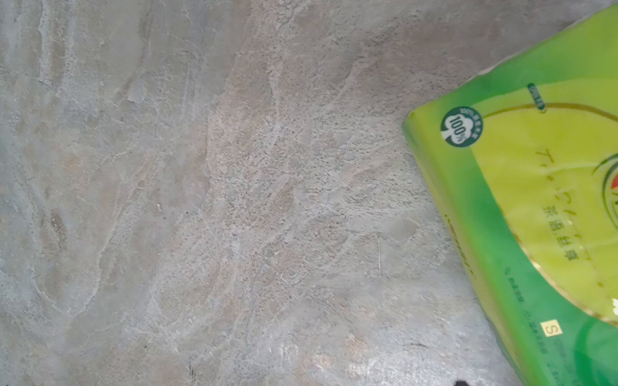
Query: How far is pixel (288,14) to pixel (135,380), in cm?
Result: 26.7 centimetres
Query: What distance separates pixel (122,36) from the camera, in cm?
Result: 26.3 centimetres
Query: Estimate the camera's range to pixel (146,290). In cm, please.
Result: 27.5 centimetres
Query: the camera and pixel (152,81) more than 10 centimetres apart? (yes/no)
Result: yes
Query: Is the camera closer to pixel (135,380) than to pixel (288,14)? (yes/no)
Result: no
